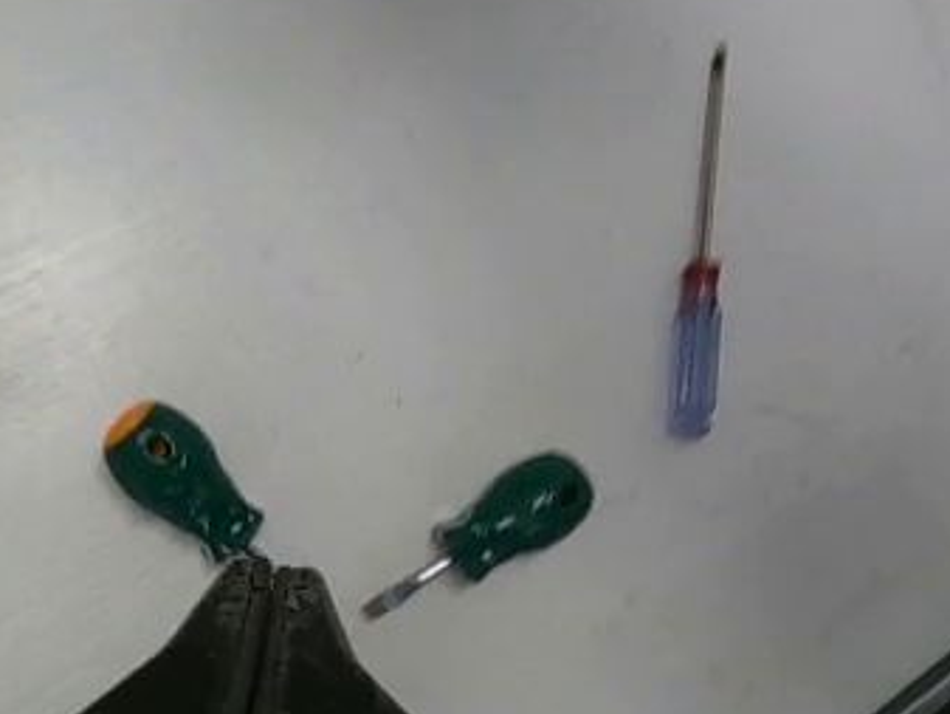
Tell me if the green screwdriver at column 162, row 461 would slide into a 14 mm opening without touching the sides. (Y/N) Answer: N.
So how long's the green screwdriver at column 162, row 461? Give it in millimetres. Answer: ~63 mm.
